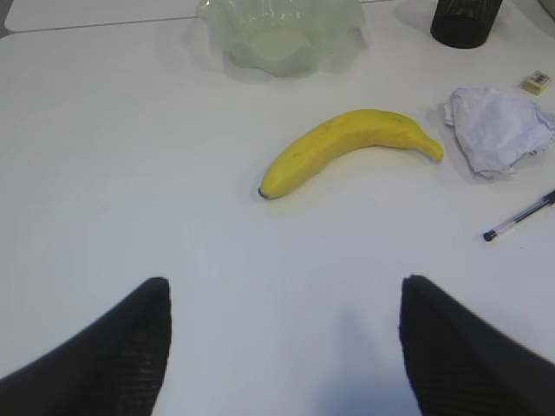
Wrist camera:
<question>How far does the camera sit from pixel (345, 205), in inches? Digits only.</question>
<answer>16.9</answer>
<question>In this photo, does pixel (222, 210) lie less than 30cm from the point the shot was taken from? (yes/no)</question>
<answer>No</answer>
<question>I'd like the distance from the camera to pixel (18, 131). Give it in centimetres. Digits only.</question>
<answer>50.2</answer>
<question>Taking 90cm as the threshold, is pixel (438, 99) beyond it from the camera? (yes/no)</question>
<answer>No</answer>
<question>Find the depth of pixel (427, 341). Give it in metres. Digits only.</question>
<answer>0.100</answer>
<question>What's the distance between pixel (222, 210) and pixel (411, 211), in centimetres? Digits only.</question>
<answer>18.8</answer>
